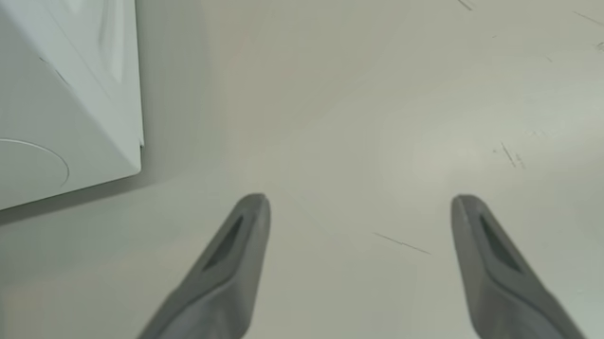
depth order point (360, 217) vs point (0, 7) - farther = Point (360, 217).
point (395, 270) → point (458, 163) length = 5.8 inches.
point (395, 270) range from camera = 17.9 inches.
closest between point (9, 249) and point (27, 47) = Point (27, 47).
